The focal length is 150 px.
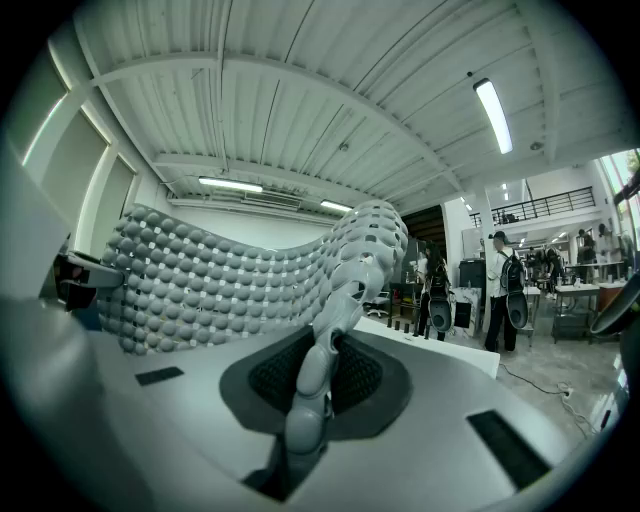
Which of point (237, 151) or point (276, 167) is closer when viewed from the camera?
point (237, 151)

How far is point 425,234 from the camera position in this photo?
4058 mm

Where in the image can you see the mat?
(340,291)

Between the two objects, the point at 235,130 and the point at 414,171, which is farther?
the point at 414,171

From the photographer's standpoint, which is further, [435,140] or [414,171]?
[414,171]

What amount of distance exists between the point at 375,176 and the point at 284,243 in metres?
2.722

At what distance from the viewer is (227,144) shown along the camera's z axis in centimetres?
170.8

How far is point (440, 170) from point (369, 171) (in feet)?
3.925

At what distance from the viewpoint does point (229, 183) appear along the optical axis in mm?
2227

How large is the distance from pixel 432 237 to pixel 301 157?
419.7 centimetres

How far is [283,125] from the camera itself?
5.007 ft

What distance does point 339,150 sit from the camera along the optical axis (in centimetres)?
197.0

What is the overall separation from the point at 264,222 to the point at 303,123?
2.712 meters

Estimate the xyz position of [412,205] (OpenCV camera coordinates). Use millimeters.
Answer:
(2274, -1173, 3271)

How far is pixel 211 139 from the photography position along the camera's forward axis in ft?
5.135

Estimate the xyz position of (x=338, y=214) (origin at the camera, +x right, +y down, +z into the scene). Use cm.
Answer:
(58.3, -119.7, 454.2)

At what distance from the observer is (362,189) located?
3.050 m

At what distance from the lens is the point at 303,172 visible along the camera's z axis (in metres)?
2.537
